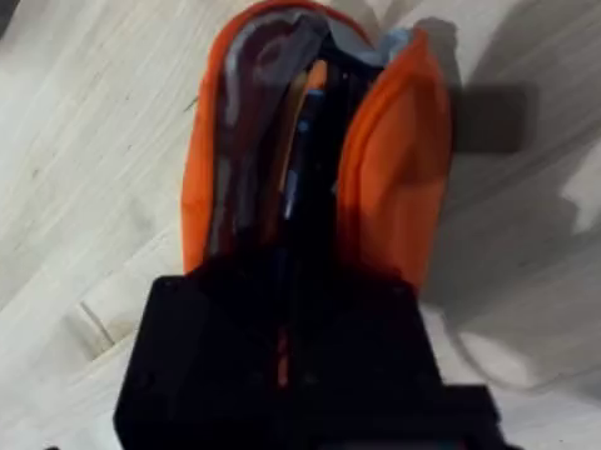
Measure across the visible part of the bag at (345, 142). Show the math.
True size ≈ 10.4 cm
Edge pixels: (192, 132), (450, 150)
Size in the image = √((450 - 192)² + (150 - 132)²) = 259 px
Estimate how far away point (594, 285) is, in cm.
20.5
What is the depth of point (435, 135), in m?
0.178
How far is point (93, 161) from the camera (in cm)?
32.7
